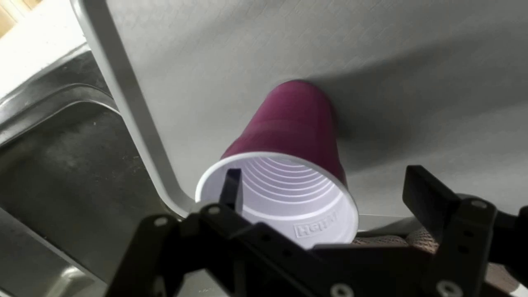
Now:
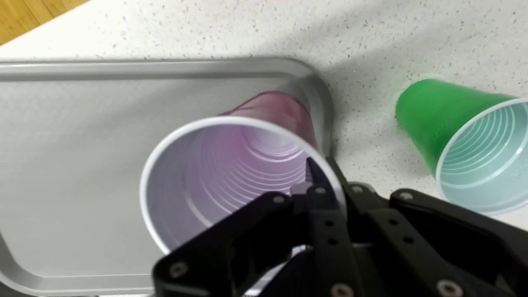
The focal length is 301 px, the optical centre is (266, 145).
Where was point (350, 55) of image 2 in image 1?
out of view
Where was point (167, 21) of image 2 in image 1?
out of view
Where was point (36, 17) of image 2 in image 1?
out of view
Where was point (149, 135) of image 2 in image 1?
[376, 18]
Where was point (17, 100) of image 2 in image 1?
out of view
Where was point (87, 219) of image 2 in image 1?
hidden
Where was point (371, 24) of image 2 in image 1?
out of view
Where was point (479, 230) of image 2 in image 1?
on the gripper
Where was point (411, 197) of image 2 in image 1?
on the gripper
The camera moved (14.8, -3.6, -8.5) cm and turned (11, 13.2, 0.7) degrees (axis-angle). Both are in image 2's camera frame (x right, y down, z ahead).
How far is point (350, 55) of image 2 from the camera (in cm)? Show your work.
In image 1: out of view, so can't triangulate
Depth ≈ 28.7 cm
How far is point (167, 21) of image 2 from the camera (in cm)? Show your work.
In image 1: out of view, so can't triangulate
Depth ≈ 27.1 cm
